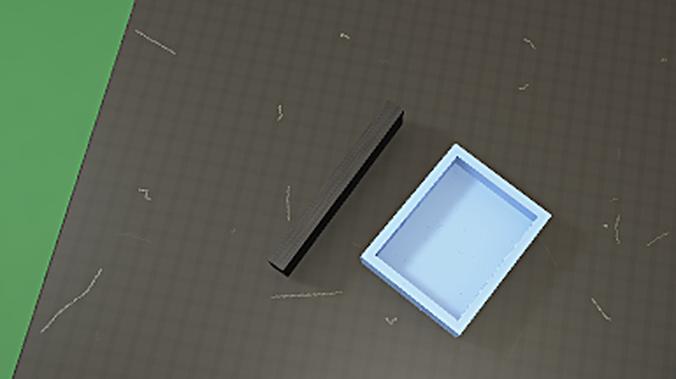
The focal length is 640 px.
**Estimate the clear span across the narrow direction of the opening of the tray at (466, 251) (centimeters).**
5.2 cm.

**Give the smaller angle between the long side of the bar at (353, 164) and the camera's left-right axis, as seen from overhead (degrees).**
54°.

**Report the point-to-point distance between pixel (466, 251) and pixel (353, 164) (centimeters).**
7.3 cm.

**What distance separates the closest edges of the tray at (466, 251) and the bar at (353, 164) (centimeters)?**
2.6 cm.

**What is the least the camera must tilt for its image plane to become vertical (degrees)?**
72°.

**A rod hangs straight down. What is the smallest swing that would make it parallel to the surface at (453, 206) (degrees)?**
90°.

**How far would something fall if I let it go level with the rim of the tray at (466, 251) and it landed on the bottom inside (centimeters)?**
1.0 cm.

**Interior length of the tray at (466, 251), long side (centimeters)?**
6.8 cm.

